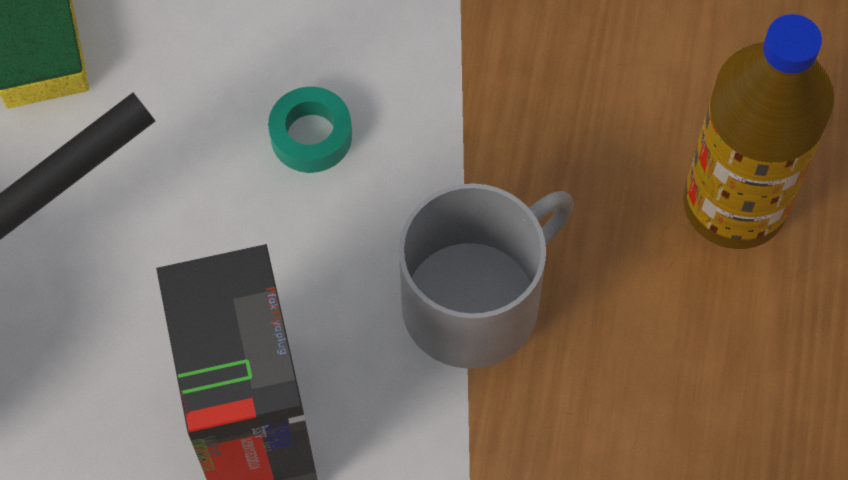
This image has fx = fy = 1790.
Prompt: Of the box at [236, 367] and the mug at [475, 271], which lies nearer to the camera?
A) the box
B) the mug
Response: A) the box

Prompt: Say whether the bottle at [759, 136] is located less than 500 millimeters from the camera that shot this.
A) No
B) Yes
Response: A) No

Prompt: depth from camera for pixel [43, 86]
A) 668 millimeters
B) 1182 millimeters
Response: B) 1182 millimeters

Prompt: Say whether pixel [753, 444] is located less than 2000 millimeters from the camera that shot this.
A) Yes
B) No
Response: A) Yes

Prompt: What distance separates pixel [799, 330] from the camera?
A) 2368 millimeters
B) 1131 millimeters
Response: B) 1131 millimeters

